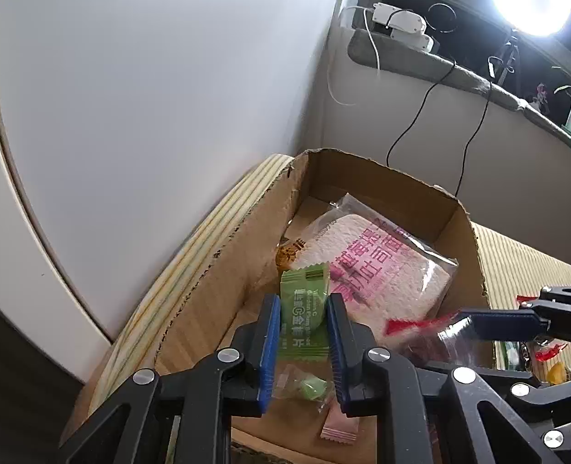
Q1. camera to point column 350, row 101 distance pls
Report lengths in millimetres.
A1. 558 mm.

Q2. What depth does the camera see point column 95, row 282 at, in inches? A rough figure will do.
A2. 6 in.

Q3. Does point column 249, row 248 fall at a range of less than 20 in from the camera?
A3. Yes.

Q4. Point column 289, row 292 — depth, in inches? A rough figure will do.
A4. 5 in.

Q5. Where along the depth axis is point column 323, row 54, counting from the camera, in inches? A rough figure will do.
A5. 20 in.

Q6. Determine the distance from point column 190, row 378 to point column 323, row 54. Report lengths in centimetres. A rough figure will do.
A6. 62 cm.

